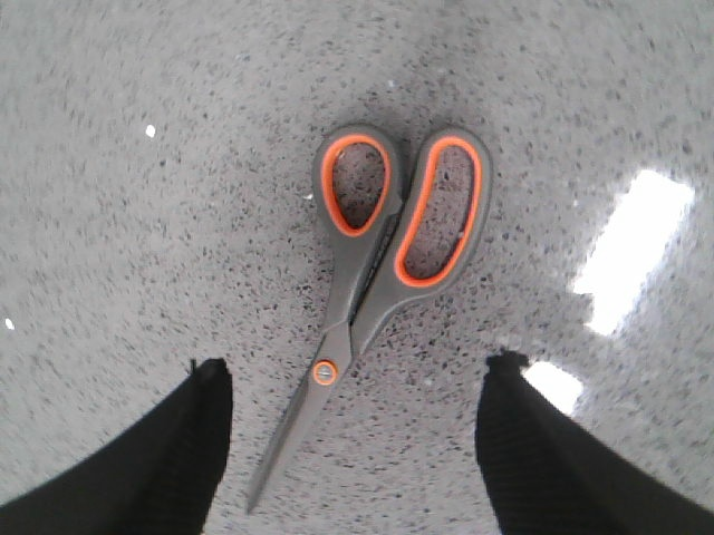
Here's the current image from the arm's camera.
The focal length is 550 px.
(1) Relative to the camera, is the spot at (x=266, y=343) nearer than the spot at (x=695, y=188)?
Solution: No.
(2) How far away from the viewer does the spot at (x=271, y=57) sit? No need to be exact.
Solution: Approx. 25 cm.
(3) How far does the spot at (x=29, y=205) lie from the point of view of this shot? No need to be exact.
Solution: Approx. 29 cm.
(4) Is the spot at (x=368, y=46) more in the foreground than the spot at (x=211, y=412)?
Solution: No.
(5) camera to the spot at (x=528, y=288) distance pls
No need to be exact.
Solution: Approx. 23 cm.
(6) How far apart, point to point, are the spot at (x=29, y=205) and the spot at (x=211, y=412)? No need to be exact.
Solution: Approx. 25 cm.
